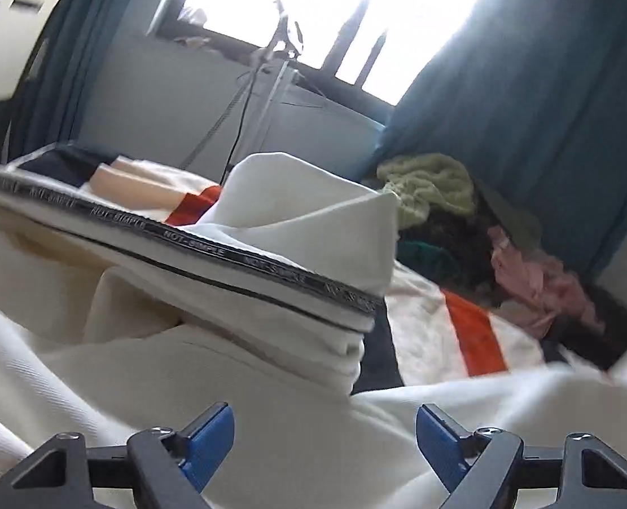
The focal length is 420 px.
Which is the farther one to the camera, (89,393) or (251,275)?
(251,275)

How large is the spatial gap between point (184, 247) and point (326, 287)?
0.310ft

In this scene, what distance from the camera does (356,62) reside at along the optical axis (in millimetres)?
1616

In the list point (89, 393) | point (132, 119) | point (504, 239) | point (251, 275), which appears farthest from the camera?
point (132, 119)

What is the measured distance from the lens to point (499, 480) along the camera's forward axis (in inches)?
2.67

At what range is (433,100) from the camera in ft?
4.676

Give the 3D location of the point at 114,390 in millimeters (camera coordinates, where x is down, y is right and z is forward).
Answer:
(72, -112, 206)

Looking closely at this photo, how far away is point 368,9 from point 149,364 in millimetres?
1740

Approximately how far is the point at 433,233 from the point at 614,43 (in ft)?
4.428

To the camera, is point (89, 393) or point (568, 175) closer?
point (89, 393)

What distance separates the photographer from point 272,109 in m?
1.550

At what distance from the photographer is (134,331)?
0.250 meters

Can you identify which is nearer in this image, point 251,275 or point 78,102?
point 251,275

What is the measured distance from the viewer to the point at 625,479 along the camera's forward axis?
6.0 centimetres

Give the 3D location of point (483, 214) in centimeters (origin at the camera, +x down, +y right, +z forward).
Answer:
(-14.8, 57.4, 134.8)

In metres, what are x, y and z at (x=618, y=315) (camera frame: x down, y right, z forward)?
(0.228, 1.363, 1.506)

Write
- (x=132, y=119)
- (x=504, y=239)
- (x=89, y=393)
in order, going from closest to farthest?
(x=89, y=393) → (x=504, y=239) → (x=132, y=119)

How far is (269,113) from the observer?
1.552 m

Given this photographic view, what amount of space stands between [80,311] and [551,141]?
1.754 metres

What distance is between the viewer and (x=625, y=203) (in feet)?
5.370

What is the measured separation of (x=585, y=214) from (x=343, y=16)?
1377mm

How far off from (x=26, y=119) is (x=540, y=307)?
2.096 metres

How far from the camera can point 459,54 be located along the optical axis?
1.381m
